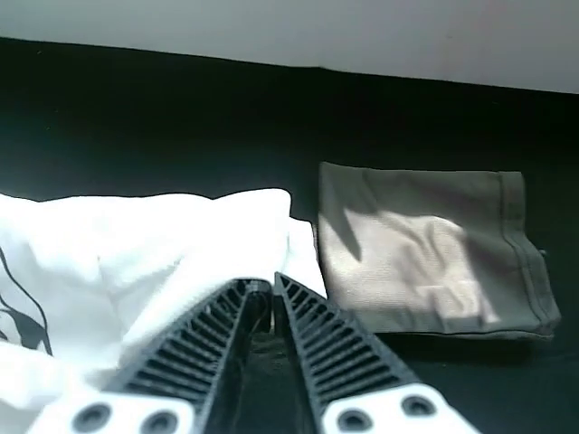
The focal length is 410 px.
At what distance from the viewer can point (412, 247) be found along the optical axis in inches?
13.04

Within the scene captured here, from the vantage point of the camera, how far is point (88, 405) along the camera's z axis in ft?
0.248

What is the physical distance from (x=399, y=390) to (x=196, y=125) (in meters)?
0.345

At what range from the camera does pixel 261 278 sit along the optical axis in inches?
5.40

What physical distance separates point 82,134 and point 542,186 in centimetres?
43.5

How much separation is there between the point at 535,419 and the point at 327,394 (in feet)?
0.980

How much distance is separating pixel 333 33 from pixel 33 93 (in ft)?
0.942

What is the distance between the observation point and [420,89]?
438mm

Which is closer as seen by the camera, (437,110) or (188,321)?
(188,321)

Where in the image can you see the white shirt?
(164, 245)

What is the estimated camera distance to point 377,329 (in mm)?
293

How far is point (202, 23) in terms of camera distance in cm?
39.6

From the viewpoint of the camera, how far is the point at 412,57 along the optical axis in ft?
1.377

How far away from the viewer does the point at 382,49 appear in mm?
411

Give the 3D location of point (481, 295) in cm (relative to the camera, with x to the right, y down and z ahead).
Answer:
(13.8, 5.8, 30.8)

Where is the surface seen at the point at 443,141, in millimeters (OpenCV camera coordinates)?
(146, -76, 410)

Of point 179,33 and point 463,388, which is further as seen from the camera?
point 179,33

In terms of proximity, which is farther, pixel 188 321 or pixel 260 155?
pixel 260 155
